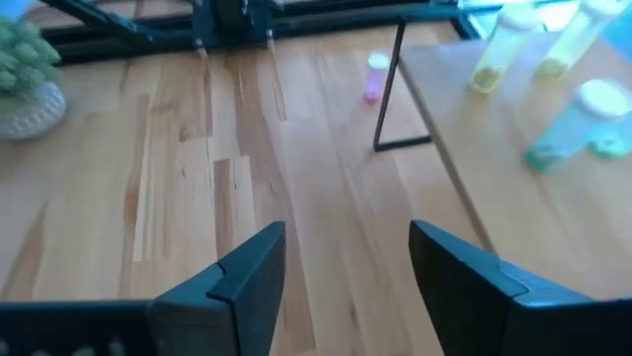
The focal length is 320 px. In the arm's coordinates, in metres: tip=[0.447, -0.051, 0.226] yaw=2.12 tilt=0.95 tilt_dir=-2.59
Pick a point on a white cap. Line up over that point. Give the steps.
White cap: pixel (602, 98)
Where the gripper would land: (335, 333)
Offset right in the picture ≈ 0.143 m
Offset up in the picture ≈ 0.088 m
Picture right, in the arm's axes = (cos(yaw), sin(yaw)) = (cos(2.12), sin(2.12)) = (-0.522, 0.853)
Picture up, in the arm's axes = (-sin(yaw), cos(yaw)) = (-0.853, -0.522)
Move = offset right × picture right + offset up × picture up = 0.143 × (-0.522, 0.853) + 0.088 × (-0.853, -0.522) = (-0.150, 0.076) m
Goal = tip + move = (0.447, -0.051) + (-0.150, 0.076) = (0.297, 0.025) m
Distance to move = √((-0.150)² + 0.076²) = 0.168 m
Lined up already (within 0.02 m)? 0.168 ≥ 0.02, so no
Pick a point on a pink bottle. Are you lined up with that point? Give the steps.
Pink bottle: pixel (378, 59)
Where the gripper would land: (335, 333)
Offset right in the picture ≈ 0.059 m
Offset up in the picture ≈ 0.304 m
Picture right, in the arm's axes = (cos(yaw), sin(yaw)) = (cos(2.12), sin(2.12)) = (-0.522, 0.853)
Picture up, in the arm's axes = (-sin(yaw), cos(yaw)) = (-0.853, -0.522)
Move = offset right × picture right + offset up × picture up = 0.059 × (-0.522, 0.853) + 0.304 × (-0.853, -0.522) = (-0.290, -0.108) m
Goal = tip + move = (0.447, -0.051) + (-0.290, -0.108) = (0.157, -0.159) m
Distance to move = √((-0.290)² + (-0.108)²) = 0.309 m
Lined up (within 0.02 m)? 0.309 ≥ 0.02, so no
